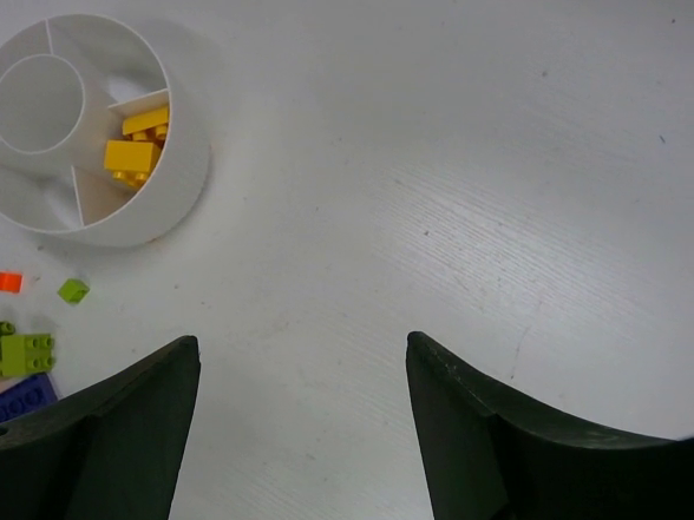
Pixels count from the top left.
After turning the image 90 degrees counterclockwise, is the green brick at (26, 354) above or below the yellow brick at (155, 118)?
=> below
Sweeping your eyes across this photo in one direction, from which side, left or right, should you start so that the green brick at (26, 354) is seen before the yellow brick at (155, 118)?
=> left
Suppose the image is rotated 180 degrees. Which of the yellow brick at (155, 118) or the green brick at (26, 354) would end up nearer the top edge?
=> the green brick
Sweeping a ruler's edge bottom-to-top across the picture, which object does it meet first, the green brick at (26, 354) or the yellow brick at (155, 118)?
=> the green brick
